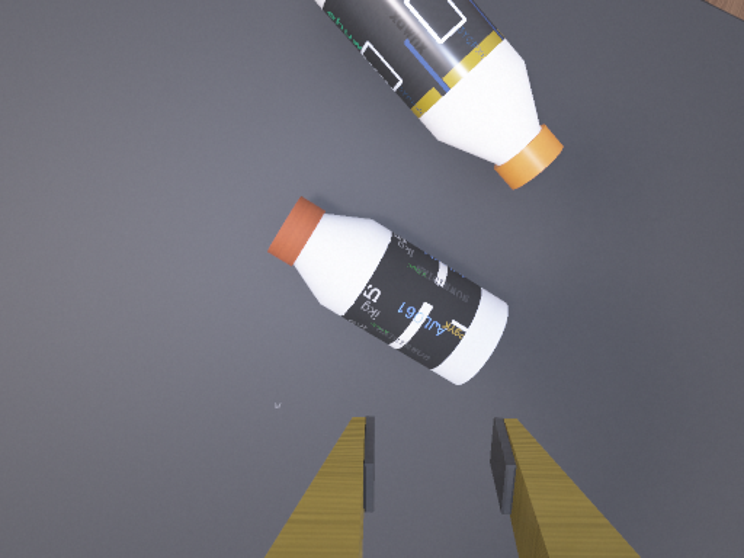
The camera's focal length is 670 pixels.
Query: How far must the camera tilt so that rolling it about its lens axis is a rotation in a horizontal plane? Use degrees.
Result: 8
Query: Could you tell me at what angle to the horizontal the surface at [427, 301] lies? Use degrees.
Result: 11
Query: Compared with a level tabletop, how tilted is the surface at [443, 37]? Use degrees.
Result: 4
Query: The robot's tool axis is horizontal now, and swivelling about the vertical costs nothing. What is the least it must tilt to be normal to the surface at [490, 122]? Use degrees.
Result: 55
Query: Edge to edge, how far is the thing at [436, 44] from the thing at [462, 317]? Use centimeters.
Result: 4.7
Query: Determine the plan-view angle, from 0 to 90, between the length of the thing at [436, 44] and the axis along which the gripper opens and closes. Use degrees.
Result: 47
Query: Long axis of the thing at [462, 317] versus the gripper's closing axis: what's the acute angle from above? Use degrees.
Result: 31
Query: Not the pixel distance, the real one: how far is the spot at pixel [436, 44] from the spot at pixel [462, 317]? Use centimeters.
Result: 11.7
